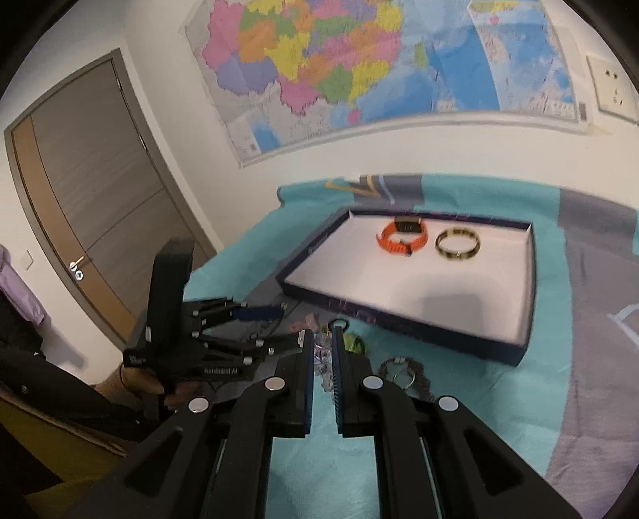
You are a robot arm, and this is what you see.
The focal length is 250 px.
direct distance the map located at (359, 72)–the tray located at (419, 329):
17 inches.
direct distance the spot at (521, 365)–the spot at (320, 256):
12 inches.
direct distance the spot at (186, 139)–the spot at (274, 477):
50 inches.
